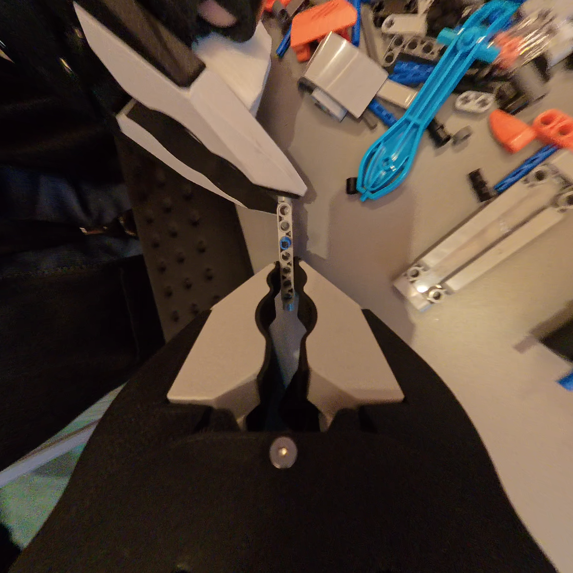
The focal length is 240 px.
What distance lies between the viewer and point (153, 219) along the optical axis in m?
0.20

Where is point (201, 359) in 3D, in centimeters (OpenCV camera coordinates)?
(-2.6, 2.2, 7.4)

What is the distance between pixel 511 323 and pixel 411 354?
86 mm

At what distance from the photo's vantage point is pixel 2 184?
18.4cm

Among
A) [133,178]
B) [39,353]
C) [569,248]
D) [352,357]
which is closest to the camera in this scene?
[352,357]

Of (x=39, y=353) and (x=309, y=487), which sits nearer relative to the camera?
(x=309, y=487)

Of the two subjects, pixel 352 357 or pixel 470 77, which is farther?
pixel 470 77

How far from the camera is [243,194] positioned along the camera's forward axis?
14.3cm

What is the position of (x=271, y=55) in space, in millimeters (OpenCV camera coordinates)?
(-10, -161, 168)

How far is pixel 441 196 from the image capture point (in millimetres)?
130

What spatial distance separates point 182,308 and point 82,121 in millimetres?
212

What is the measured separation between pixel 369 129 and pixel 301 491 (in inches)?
6.75

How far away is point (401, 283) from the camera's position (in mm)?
134

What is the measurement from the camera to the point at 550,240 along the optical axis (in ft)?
0.37

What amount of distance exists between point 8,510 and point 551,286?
12.029 feet

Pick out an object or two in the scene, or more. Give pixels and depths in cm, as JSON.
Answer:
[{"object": "long grey panel", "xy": [483, 248], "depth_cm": 12.3}, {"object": "blue pin", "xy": [285, 243], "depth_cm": 13.3}, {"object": "grey block", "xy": [344, 77], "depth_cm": 13.3}]

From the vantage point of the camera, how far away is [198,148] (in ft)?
0.46

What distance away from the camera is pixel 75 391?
204 millimetres
